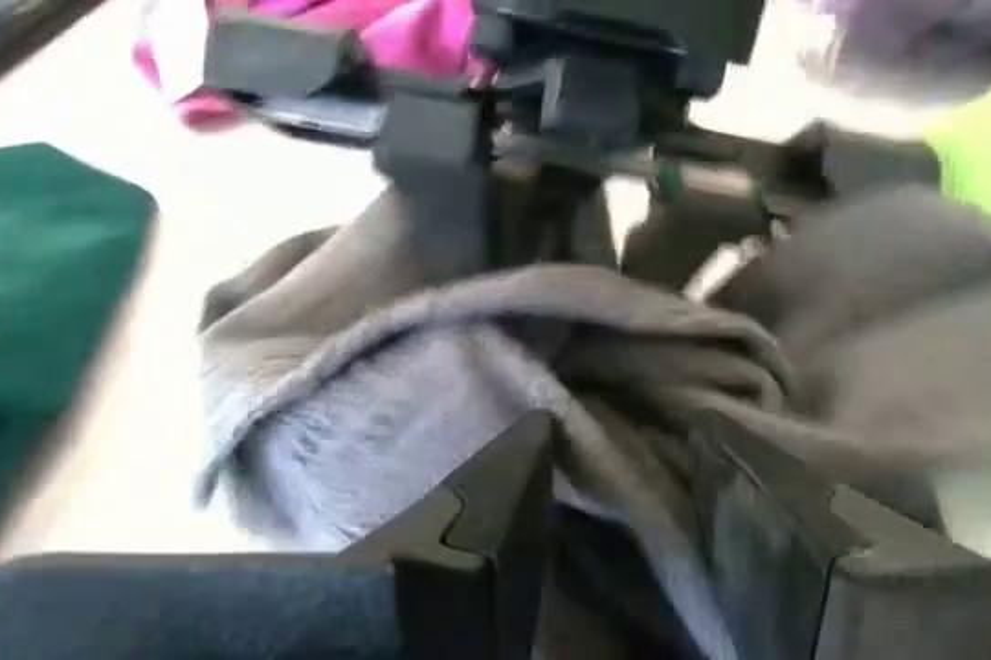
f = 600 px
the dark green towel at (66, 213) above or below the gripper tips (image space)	above
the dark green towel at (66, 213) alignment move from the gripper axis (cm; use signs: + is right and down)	(-20.1, -2.3)
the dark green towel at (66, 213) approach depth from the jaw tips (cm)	12.6
